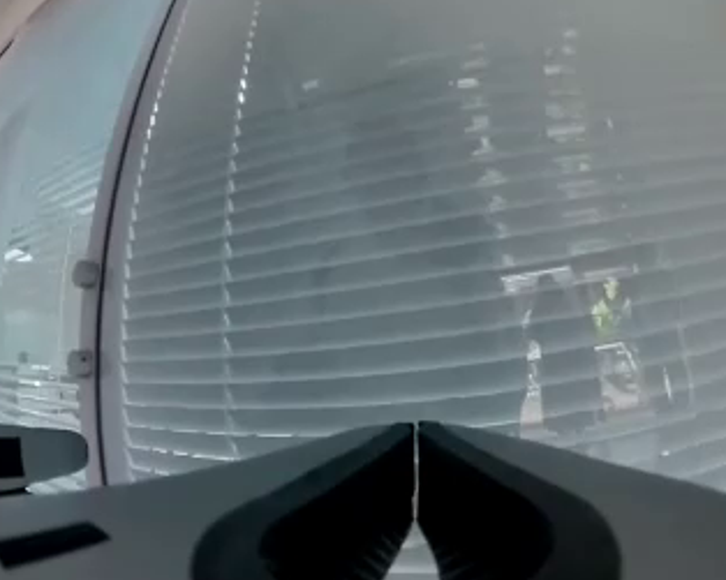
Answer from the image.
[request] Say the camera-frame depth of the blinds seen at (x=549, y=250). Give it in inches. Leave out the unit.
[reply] 9.6
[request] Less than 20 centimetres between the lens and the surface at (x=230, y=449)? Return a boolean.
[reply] false
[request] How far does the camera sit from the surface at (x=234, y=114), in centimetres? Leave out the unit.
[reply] 36.9
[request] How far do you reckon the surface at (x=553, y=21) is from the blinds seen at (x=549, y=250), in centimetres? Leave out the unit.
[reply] 24.8
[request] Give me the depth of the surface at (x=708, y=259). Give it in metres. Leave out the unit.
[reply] 0.198
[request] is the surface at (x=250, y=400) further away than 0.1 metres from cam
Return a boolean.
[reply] true
